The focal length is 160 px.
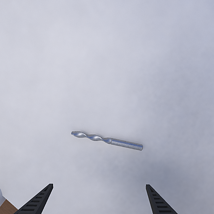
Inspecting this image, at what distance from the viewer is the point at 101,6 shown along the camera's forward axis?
219 millimetres

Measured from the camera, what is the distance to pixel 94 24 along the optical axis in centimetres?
22.4

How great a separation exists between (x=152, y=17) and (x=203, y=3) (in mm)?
69

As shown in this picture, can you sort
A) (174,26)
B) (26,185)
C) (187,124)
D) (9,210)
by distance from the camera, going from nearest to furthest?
(174,26)
(187,124)
(26,185)
(9,210)

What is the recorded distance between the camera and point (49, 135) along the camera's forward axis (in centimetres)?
26.1

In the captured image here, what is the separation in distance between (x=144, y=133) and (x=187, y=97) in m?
0.084

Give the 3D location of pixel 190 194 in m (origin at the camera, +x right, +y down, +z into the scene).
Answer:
(0.146, 0.153, 0.284)

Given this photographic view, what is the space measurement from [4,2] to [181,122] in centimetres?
30.7

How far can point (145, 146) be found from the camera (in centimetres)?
26.4

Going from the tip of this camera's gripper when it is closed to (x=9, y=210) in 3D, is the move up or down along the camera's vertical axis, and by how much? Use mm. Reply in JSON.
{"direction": "down", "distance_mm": 843}

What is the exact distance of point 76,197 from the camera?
287 millimetres

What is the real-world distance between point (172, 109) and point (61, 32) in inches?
7.83

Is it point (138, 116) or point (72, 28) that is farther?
point (138, 116)

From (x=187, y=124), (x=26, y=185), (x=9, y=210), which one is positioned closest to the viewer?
(x=187, y=124)

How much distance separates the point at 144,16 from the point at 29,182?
0.320 metres

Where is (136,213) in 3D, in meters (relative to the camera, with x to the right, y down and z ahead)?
(0.053, 0.194, 0.294)

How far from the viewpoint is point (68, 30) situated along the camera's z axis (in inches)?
8.90

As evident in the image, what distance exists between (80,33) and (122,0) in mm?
71

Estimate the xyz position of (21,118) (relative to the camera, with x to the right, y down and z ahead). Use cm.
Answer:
(-13.6, 1.8, 25.5)

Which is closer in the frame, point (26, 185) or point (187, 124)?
point (187, 124)

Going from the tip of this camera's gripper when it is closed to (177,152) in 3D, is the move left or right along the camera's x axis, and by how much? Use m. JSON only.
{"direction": "right", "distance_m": 0.122}

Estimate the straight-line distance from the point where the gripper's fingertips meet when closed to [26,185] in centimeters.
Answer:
20.4

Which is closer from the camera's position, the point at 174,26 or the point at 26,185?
the point at 174,26

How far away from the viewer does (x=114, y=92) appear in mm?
245

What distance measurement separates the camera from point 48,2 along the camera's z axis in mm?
219

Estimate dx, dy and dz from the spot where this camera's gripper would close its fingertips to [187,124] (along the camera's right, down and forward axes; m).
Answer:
(0.133, -0.041, 0.114)

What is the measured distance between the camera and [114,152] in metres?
0.267
